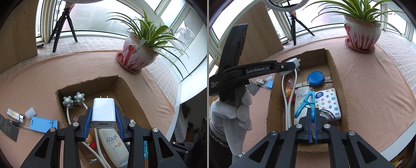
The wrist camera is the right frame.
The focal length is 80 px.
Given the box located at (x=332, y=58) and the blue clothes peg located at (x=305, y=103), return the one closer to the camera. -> The blue clothes peg.
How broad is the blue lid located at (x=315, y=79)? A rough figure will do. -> 5 centimeters.
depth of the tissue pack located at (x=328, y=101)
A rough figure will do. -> 17 centimeters.
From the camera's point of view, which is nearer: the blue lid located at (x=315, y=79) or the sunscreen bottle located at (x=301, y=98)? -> The sunscreen bottle.
